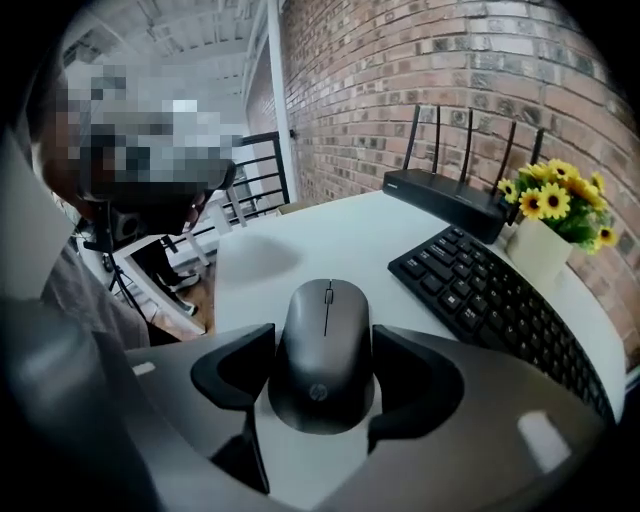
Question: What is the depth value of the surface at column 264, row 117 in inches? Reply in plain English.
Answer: The estimated depth of the surface at column 264, row 117 from the camera is 68.5 in.

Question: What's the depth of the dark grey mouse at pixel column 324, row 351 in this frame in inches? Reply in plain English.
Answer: From the viewpoint of this photo, the dark grey mouse at pixel column 324, row 351 is 3.0 in away.

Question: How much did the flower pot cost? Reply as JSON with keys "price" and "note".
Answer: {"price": null, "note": "can't tell the price from a photo"}

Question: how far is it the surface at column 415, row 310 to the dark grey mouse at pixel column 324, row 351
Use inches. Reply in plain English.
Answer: A straight line from the surface at column 415, row 310 to the dark grey mouse at pixel column 324, row 351 would be 3.5 in long.

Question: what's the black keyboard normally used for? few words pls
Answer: typing on a computer

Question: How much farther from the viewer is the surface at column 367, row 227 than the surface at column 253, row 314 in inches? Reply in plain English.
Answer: The difference in camera distance, the surface at column 367, row 227 minus the surface at column 253, row 314, is 3.5 in.

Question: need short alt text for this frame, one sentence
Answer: A gripper's jaws sit either side of a computer mouse on a white table beside a brick wall.

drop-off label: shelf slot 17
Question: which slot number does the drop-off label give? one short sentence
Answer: The label gives shelf slot 17.

